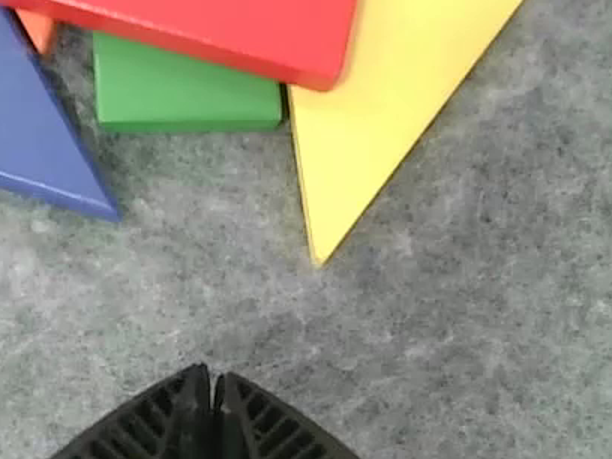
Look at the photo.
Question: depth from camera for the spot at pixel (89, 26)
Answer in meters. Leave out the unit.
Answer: 0.130

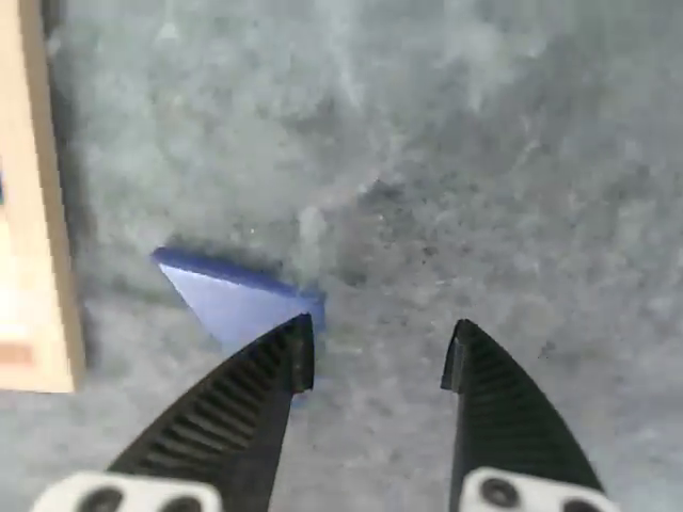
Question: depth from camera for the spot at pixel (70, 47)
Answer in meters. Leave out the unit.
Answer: 0.119

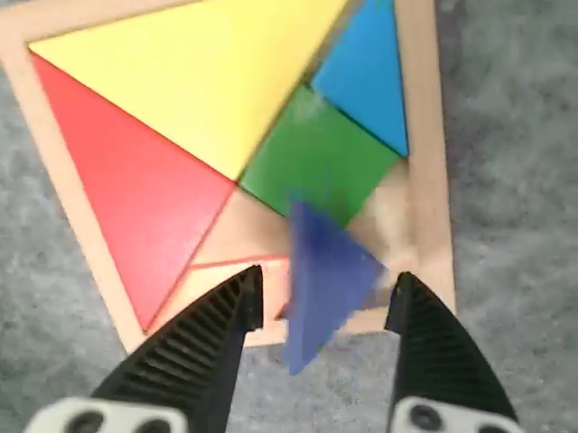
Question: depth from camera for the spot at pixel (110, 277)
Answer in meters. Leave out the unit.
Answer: 0.168

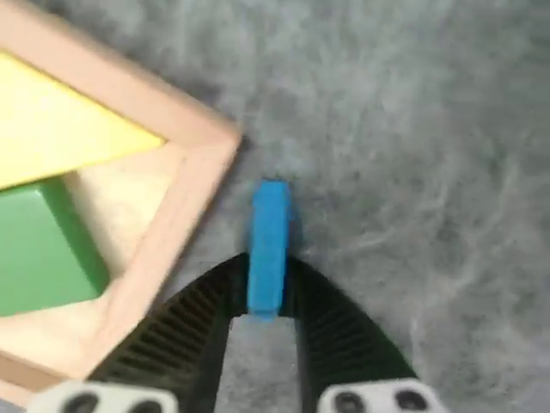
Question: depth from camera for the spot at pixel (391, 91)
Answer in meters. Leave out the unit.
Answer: 0.099

